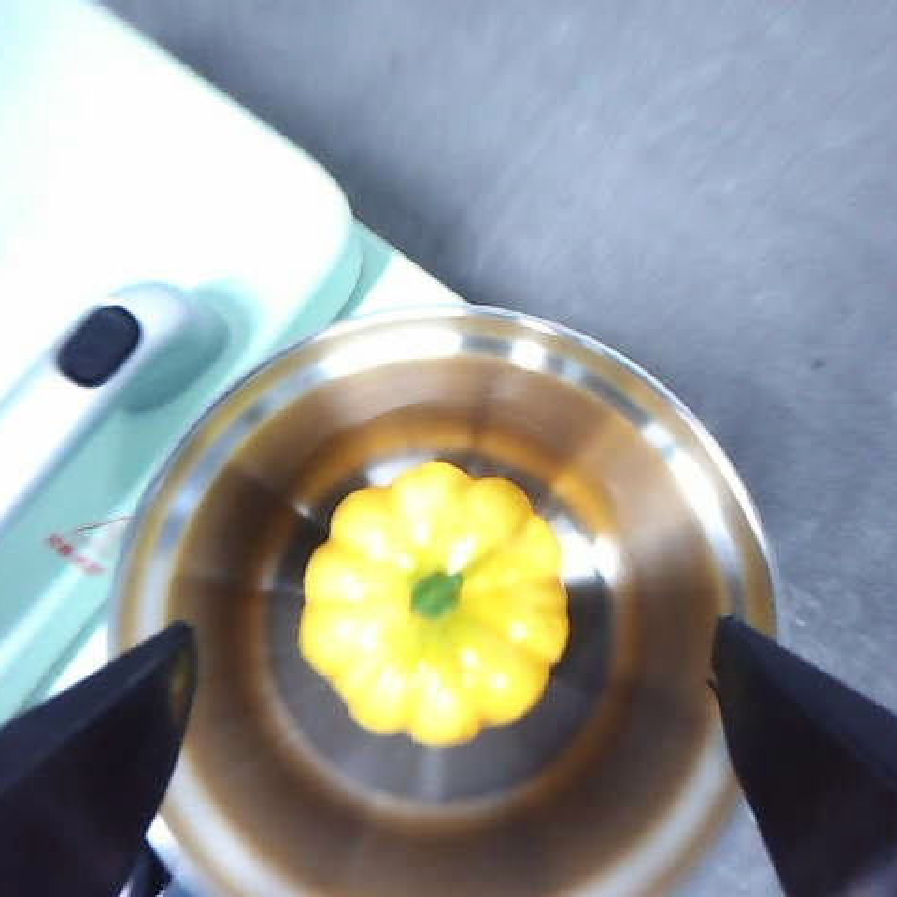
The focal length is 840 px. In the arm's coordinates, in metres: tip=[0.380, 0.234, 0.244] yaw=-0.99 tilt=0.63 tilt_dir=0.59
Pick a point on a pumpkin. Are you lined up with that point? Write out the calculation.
Pumpkin: at (436, 602)
Where the gripper would land if lowered straight down: (455, 658)
Offset right in the picture ~ -0.005 m
Offset up in the picture ~ 0.014 m
Picture right, in the arm's axes = (cos(yaw), sin(yaw)) = (cos(-0.99), sin(-0.99)) = (0.549, -0.836)
Picture up, in the arm's axes = (-sin(yaw), cos(yaw)) = (0.836, 0.549)
Move = offset right * picture right + offset up * picture up = -0.005 * (0.549, -0.836) + 0.014 * (0.836, 0.549) = (0.009, 0.012) m
Target = tip + move = (0.380, 0.234) + (0.009, 0.012) = (0.389, 0.246) m
Length of the move = sqrt(0.009**2 + 0.012**2) = 0.015 m
Lined up (within 0.02 m)? 0.015 < 0.02, so yes
